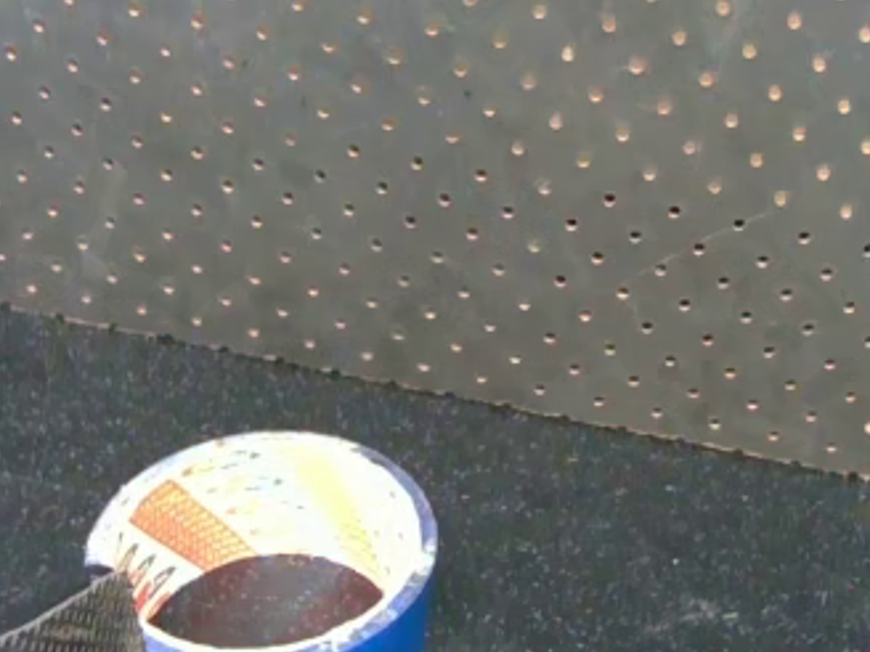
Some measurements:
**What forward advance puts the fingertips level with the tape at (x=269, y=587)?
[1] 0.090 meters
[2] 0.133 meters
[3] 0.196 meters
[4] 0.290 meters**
2

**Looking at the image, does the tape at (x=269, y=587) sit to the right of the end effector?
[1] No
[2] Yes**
1

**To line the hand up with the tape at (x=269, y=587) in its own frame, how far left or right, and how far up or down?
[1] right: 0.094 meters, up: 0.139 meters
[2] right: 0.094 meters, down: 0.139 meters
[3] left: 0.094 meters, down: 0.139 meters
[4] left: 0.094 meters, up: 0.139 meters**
3

